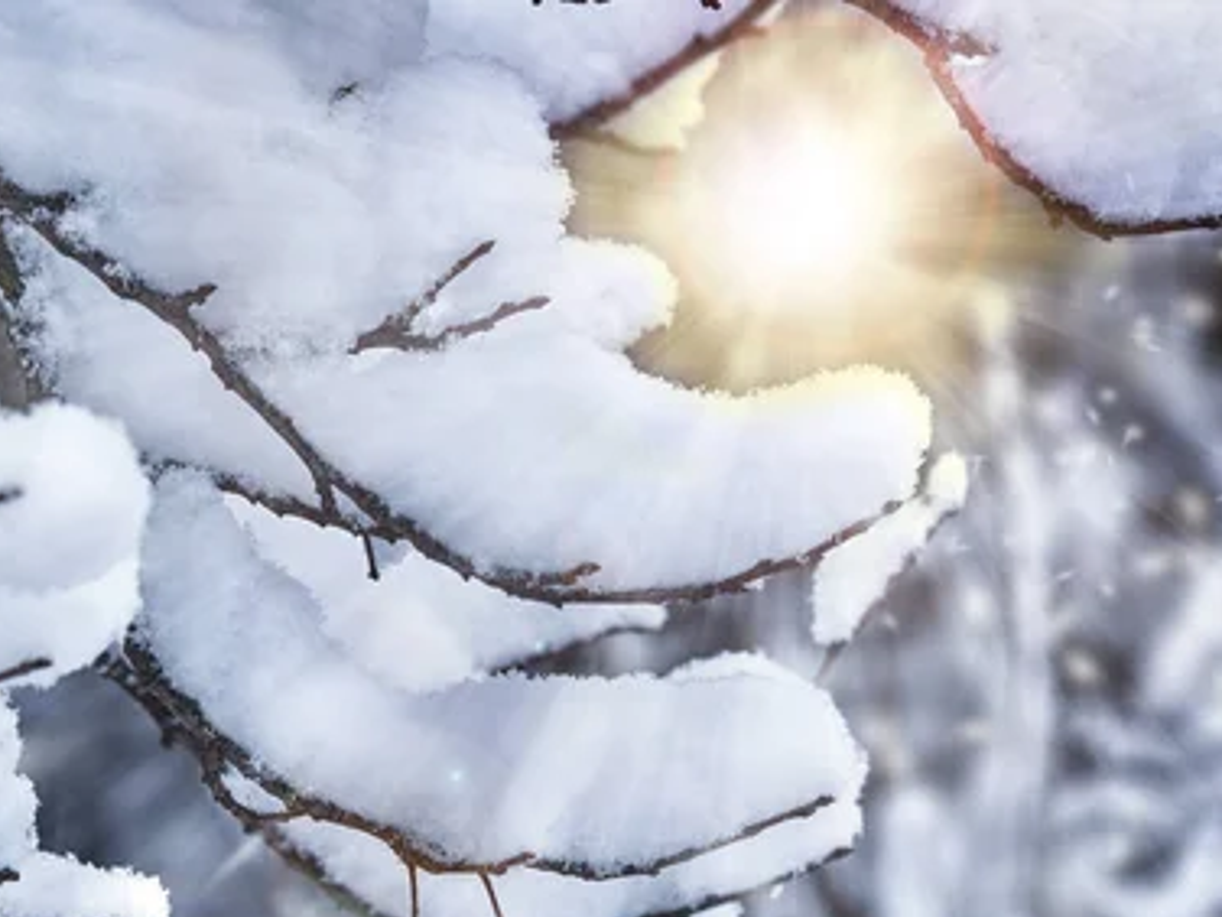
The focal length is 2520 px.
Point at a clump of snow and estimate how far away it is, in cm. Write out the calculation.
Pixel: (482, 733)
Edges: (138, 629), (853, 798)
Size in pixels = sqrt((853 - 138)**2 + (798 - 629)**2) = 735 px
Physical size ~ 23.7 cm
Distance = focal length * physical size / size in pixels = 2520 * 23.7 / 735 = 81.3 cm
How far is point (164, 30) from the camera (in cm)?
75.4
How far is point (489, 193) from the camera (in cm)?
75.4
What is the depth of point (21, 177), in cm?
73.4
